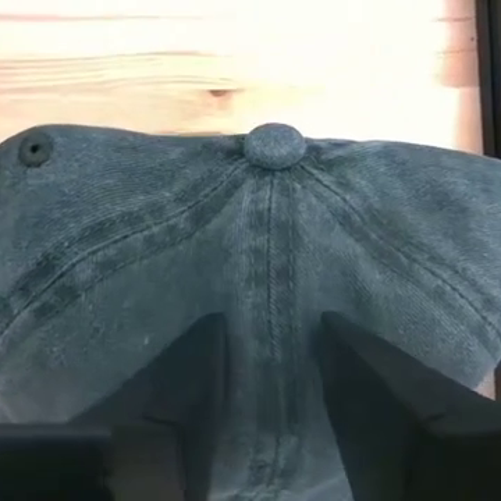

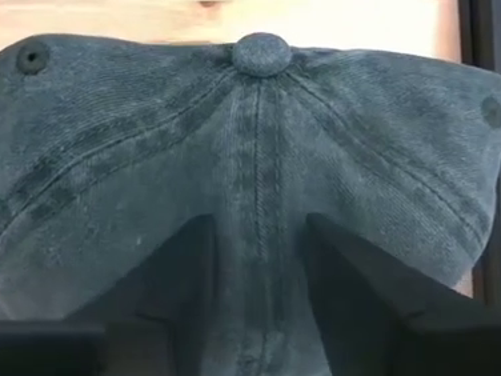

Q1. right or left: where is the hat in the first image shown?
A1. left

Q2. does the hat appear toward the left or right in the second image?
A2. left

